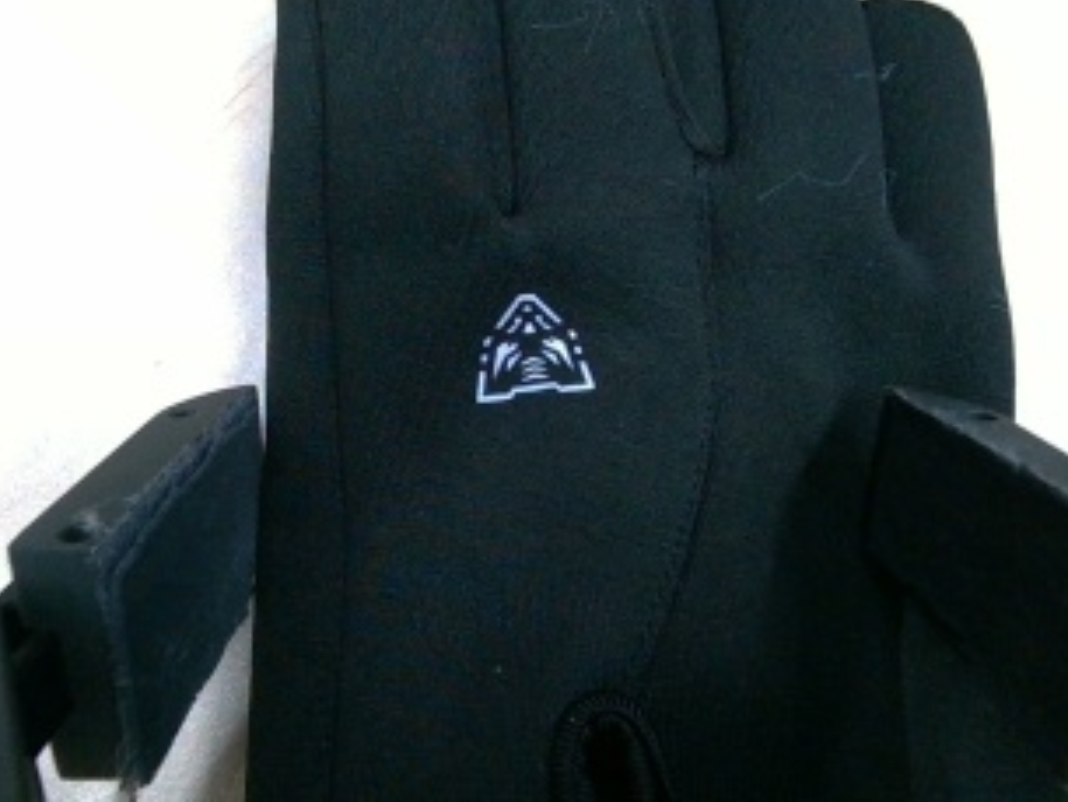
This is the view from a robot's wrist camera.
**Question:** In the real world, how wide is the small white triangular logo seen at (534,362)? Give it in cm.
**Answer:** 1.2cm.

**Question:** camera to the black glove seen at (632,208) distance pls
Give it in cm.
**Answer:** 10.0cm.

